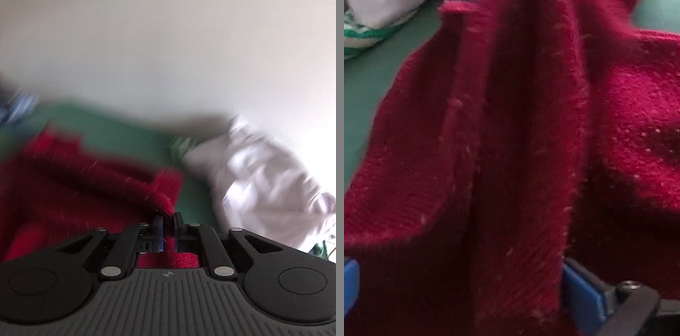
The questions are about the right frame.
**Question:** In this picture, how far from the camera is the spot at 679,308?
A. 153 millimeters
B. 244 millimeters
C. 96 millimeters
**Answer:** C

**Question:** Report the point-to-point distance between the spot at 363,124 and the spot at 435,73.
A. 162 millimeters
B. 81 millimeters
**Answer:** B

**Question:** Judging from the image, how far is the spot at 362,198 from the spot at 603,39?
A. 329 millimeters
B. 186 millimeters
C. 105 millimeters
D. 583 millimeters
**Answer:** B

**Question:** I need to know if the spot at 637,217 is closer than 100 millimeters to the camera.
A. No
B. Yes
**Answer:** A

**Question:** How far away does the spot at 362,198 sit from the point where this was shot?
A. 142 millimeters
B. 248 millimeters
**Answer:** B

